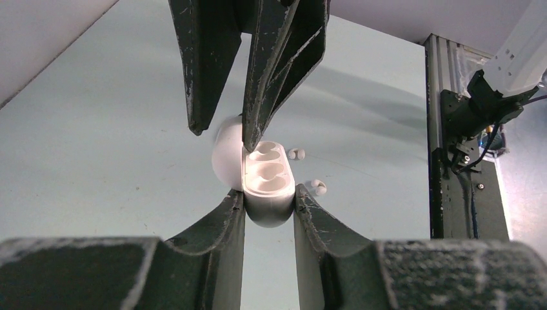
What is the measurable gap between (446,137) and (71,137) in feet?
2.16

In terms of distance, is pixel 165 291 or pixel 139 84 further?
pixel 139 84

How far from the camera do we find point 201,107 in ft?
0.51

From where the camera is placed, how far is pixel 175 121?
46.6 centimetres

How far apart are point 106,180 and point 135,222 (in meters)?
0.08

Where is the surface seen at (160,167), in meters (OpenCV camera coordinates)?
(-0.175, 0.019, 0.422)

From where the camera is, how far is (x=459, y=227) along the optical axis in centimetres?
45.5

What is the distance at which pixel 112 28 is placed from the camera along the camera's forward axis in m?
0.55

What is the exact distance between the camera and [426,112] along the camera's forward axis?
58.6 cm

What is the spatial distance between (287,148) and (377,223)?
19.0 centimetres

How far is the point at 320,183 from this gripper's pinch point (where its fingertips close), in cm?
31.5

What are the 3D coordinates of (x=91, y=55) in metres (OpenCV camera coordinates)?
(-0.339, -0.183, 0.506)

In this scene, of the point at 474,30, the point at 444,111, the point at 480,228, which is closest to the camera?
the point at 480,228

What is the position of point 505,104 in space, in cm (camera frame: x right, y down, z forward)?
(38.2, -8.5, 45.6)

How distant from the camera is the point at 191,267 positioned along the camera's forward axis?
0.152ft

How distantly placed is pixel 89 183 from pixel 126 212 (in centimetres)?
7.2

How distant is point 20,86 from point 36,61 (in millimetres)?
51

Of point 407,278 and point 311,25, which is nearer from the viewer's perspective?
point 407,278

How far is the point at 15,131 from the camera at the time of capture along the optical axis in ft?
1.35

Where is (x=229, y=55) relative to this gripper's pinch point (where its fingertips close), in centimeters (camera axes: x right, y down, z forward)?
(-2.7, -8.1, 2.3)

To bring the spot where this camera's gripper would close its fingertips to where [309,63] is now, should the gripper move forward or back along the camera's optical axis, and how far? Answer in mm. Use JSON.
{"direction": "forward", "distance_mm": 22}

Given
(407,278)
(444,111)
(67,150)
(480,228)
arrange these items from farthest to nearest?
1. (444,111)
2. (480,228)
3. (67,150)
4. (407,278)

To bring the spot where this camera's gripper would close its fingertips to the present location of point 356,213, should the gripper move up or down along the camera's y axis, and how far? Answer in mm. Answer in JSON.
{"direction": "down", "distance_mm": 73}

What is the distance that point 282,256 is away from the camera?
389 mm

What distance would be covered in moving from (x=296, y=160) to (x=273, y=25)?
1.163 ft

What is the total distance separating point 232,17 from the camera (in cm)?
16.5
